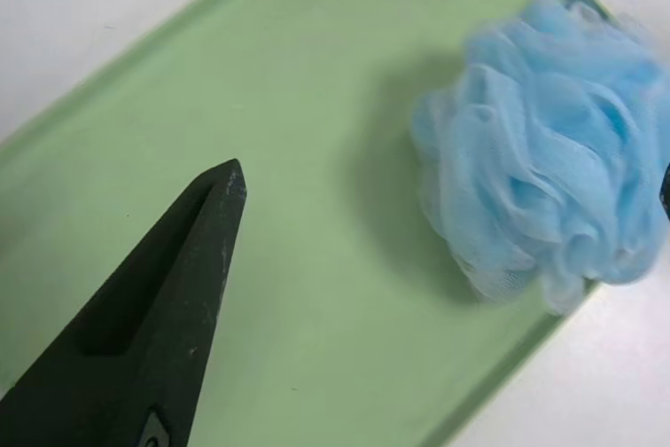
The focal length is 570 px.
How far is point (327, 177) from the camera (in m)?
0.32
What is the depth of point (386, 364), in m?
0.31
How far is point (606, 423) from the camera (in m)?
0.32
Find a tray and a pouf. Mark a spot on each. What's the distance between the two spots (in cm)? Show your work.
Tray: at (271, 142), depth ~ 31.8 cm
Pouf: at (563, 150), depth ~ 22.8 cm
Offset in the image plane ~ 13.9 cm
Depth offset = 31.8 - 22.8 = 9.0 cm
Total distance = sqrt(offset in the image plane**2 + depth offset**2) = sqrt(13.9**2 + 9.0**2) = 16.6 cm
